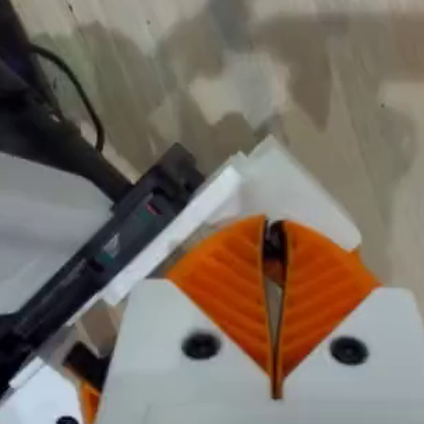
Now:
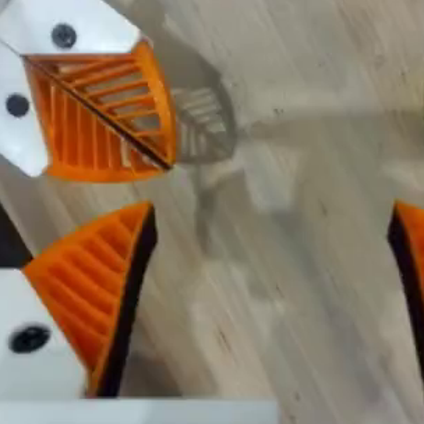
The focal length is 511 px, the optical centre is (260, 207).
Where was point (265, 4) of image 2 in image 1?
[357, 145]
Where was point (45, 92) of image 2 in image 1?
hidden
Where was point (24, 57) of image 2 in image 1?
hidden
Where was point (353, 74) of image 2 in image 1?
out of view
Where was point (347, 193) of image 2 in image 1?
hidden
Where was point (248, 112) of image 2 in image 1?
hidden
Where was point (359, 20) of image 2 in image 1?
out of view
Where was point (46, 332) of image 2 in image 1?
on the gripper
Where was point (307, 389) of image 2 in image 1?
out of view
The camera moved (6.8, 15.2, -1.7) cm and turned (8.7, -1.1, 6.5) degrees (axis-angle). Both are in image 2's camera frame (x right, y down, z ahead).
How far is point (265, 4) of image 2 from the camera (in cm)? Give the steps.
Same point in image 1: (357, 145)
Lens distortion: small
Corrected for the turn = (357, 145) rotated by (-8.7, 1.1, -6.5) degrees = (363, 212)
Parallax in y = 212 − 4 = 208 px
Pixels from centre = 212 − 207 = 5 px
Depth = (focal length × move down − pixels from centre × move ahead) ÷ parallax = (511 × 15.2 − 5 × (-1.7)) ÷ 208 = (7767.2 − (-8.5)) ÷ 208 = 7775.7 ÷ 208 = 37.4 cm
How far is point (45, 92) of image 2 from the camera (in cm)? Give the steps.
Same point in image 1: hidden, so can't triangulate
Depth by eye ≈ 23.1 cm
